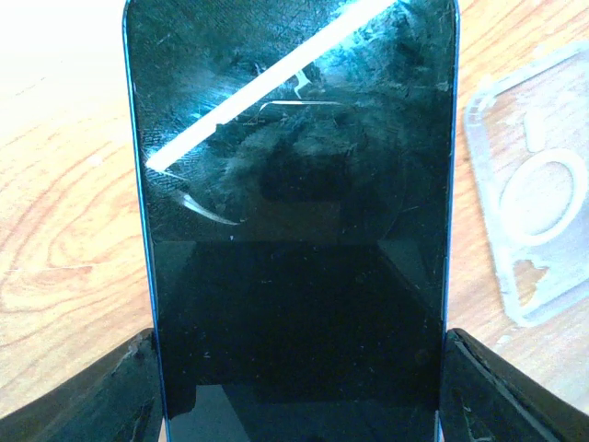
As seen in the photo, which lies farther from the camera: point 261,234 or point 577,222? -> Point 577,222
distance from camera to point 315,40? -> 0.073 metres
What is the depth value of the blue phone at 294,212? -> 0.080 metres
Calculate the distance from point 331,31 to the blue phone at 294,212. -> 0.038 metres
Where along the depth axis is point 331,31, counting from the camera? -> 0.073 metres
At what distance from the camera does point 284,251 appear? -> 0.082 metres
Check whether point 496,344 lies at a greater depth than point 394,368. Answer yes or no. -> Yes
